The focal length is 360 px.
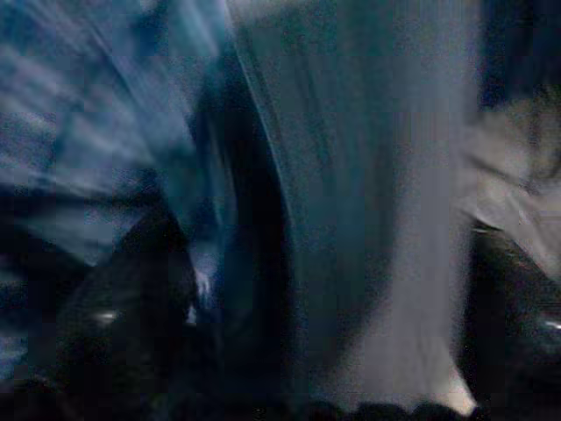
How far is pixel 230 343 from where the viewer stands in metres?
0.073

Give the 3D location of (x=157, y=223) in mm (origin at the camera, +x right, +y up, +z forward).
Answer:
(-24, -3, 70)

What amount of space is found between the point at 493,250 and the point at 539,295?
0.42 inches

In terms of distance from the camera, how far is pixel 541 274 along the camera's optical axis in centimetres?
6.1

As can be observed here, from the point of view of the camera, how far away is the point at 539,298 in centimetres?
5.7

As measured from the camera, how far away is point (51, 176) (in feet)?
0.273

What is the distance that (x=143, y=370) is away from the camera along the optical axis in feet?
0.190

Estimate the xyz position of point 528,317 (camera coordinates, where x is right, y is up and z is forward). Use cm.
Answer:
(3.9, -1.8, 5.6)

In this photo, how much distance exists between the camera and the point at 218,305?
0.237 ft

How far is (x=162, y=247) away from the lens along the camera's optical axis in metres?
0.066

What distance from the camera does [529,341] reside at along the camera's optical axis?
0.055 m

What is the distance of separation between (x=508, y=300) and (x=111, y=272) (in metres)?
0.067

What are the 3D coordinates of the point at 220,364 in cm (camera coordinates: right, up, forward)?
(-1.2, -3.2, 7.2)

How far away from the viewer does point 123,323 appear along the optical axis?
56 millimetres
